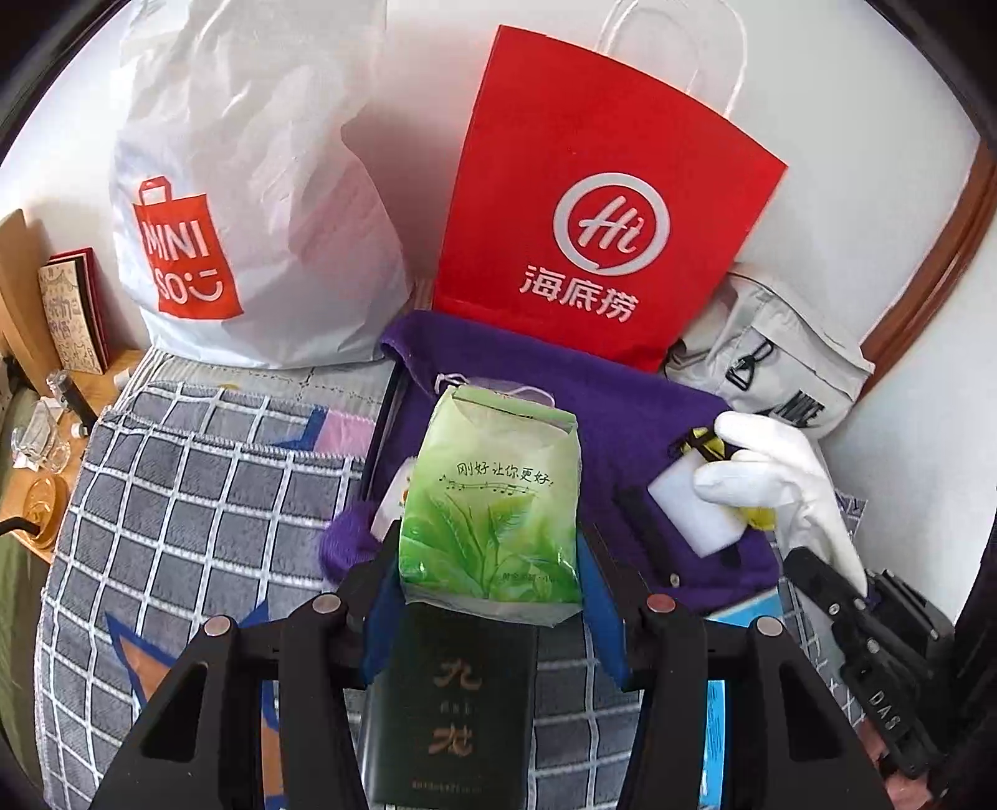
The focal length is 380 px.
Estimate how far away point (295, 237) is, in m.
0.162
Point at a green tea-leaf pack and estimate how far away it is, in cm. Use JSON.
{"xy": [493, 504], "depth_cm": 11.2}
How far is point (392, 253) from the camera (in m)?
0.258
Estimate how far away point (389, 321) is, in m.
0.290
